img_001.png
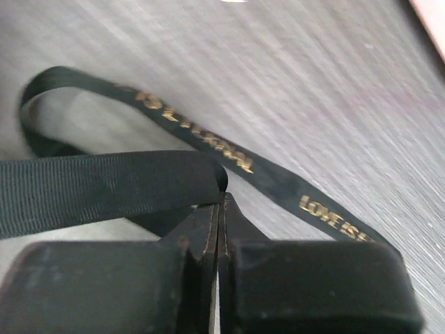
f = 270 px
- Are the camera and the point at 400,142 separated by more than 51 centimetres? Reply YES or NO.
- NO.
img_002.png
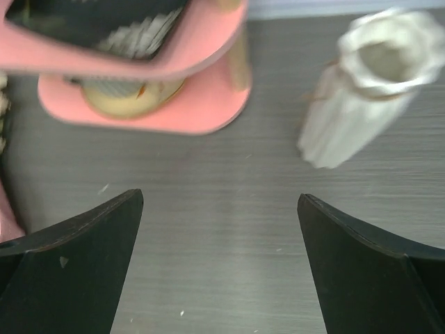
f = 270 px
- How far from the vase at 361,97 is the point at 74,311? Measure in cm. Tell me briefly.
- I'd say 23.7 centimetres.
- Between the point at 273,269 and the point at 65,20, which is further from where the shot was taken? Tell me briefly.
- I'd go with the point at 273,269.
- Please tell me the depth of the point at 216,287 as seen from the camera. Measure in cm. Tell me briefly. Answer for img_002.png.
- 40.5 centimetres or so.
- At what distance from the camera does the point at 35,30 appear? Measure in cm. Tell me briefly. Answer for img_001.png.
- It's about 13.3 centimetres away.
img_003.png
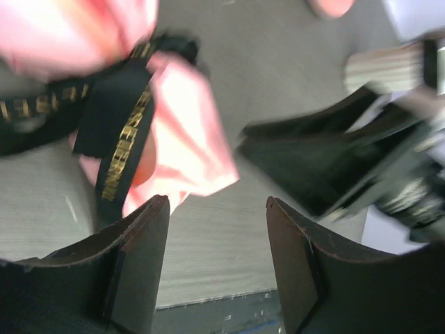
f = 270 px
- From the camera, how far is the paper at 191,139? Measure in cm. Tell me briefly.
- Roughly 21.9 centimetres.
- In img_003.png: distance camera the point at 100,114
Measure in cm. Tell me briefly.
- Around 16.4 centimetres.
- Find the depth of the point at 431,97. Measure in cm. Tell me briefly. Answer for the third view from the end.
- Its depth is about 21.7 centimetres.
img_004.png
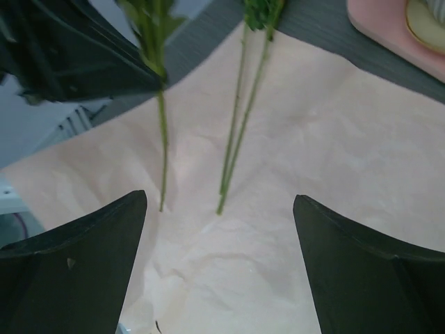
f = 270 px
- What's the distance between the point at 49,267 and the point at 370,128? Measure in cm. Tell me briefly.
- I get 42.5 centimetres.
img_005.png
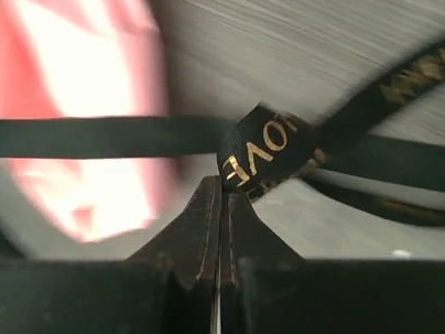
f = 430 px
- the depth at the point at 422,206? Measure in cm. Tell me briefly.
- Around 23.4 centimetres.
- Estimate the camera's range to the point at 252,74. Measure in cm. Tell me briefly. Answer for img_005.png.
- Roughly 27.2 centimetres.
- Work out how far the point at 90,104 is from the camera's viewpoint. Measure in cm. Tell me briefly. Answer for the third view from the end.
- 15.9 centimetres.
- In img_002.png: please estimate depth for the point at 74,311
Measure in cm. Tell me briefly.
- The camera is 8.5 centimetres from the point at 74,311.
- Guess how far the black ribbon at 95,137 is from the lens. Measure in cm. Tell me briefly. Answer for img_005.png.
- 26.3 centimetres from the camera.
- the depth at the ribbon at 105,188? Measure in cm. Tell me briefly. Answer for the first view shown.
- It's 11.4 centimetres away.
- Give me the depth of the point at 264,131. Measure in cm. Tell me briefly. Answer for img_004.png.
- 46.4 centimetres, roughly.
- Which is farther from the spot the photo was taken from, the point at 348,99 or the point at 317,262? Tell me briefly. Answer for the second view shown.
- The point at 348,99 lies farther out.
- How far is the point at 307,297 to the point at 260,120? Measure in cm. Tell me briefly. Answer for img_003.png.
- The distance is about 32.2 centimetres.
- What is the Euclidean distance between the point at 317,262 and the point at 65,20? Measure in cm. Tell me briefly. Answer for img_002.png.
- Close to 33.9 centimetres.
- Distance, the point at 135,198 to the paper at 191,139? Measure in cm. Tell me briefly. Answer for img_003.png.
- Just about 6.5 centimetres.
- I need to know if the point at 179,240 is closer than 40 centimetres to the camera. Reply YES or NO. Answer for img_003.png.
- YES.
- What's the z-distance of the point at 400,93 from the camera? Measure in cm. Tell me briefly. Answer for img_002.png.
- The camera is 20.9 centimetres from the point at 400,93.
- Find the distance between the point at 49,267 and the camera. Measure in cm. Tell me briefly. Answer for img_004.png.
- 6.8 centimetres from the camera.
